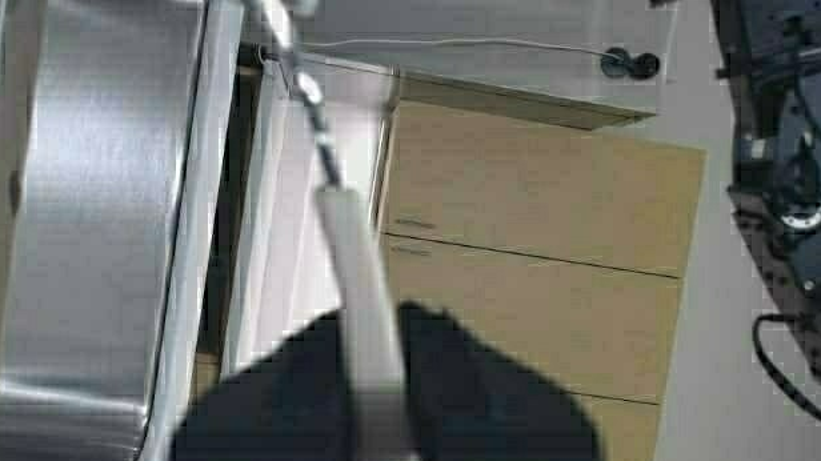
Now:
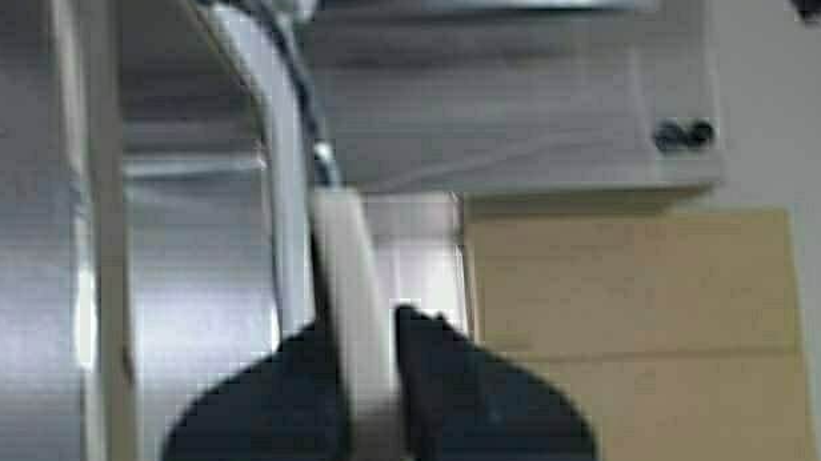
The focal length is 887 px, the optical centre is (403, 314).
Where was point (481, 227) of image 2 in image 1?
[410, 104]
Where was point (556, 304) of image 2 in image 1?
[466, 198]
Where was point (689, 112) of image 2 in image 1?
[637, 39]
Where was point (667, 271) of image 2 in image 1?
[579, 191]
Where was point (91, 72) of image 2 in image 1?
out of view
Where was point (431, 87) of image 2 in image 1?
out of view
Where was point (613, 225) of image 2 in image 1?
[540, 134]
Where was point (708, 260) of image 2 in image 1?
[620, 190]
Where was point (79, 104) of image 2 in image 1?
out of view
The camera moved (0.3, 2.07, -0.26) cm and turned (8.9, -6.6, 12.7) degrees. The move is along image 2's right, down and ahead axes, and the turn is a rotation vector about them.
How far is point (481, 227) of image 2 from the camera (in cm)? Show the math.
In image 1: (410, 104)
Lens distortion: small
With the camera's turn undone = (410, 104) rotated by (-8.9, 6.6, -12.7) degrees = (480, 236)
Parallax in y = 236 - 227 = 9 px, too small to triangulate
Estimated depth ≈ 230.8 cm
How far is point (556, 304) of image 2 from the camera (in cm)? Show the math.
In image 1: (466, 198)
Lens distortion: small
With the camera's turn undone = (466, 198) rotated by (-8.9, 6.6, -12.7) degrees = (556, 312)
Parallax in y = 312 - 304 = 8 px, too small to triangulate
Estimated depth ≈ 230.4 cm
